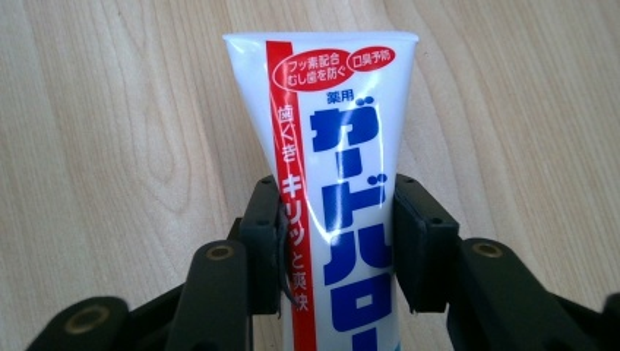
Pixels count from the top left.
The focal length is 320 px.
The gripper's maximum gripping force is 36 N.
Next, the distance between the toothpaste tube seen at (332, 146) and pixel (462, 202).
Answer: approx 8.9cm
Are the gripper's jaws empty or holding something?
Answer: The jaws are holding something between them.
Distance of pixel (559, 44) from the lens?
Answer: I'd say 15.3cm.
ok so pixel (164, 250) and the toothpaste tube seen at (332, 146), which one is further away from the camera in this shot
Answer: Probably pixel (164, 250).
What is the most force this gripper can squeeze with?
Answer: 36 N
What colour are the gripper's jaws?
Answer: The gripper's jaws are black.
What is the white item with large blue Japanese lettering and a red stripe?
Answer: A tube of toothpaste
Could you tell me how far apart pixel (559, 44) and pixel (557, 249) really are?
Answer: The distance is about 9.8cm.
